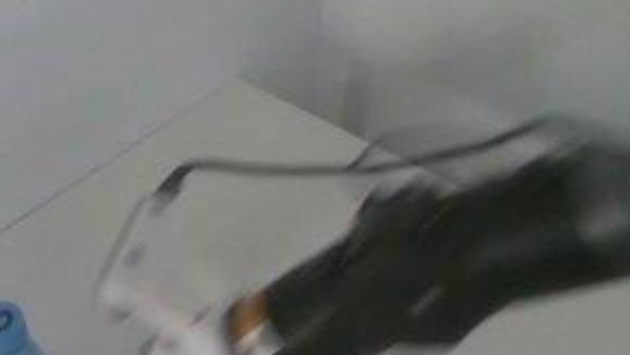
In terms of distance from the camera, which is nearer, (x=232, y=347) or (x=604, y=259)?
(x=604, y=259)

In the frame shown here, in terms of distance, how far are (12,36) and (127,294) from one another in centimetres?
36.8

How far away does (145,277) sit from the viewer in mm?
456

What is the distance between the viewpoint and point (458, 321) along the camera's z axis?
406 mm

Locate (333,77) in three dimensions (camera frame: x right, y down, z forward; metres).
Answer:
(0.020, -0.112, 1.137)

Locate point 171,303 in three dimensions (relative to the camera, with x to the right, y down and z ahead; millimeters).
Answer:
(-66, 59, 457)

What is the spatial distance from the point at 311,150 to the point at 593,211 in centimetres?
56.4

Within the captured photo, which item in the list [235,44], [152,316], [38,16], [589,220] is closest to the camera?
[589,220]

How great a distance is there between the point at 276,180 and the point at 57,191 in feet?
0.65

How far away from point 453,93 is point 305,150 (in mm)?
192

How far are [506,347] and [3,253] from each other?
1.381ft

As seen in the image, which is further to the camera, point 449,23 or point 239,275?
point 449,23

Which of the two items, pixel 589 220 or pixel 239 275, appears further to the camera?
pixel 239 275

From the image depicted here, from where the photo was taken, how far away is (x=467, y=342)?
76.7 cm

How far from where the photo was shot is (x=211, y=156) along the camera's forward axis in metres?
0.93

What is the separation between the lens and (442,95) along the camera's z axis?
3.449 feet

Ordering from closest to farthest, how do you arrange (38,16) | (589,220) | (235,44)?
1. (589,220)
2. (38,16)
3. (235,44)

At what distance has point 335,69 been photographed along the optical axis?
3.692 feet

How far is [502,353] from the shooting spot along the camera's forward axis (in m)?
0.76

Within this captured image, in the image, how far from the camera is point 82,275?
814 millimetres

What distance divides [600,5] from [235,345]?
55.7 centimetres

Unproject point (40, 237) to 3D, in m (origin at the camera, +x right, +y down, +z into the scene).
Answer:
(-0.240, 0.052, 0.848)

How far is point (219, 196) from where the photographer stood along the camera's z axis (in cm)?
89.2
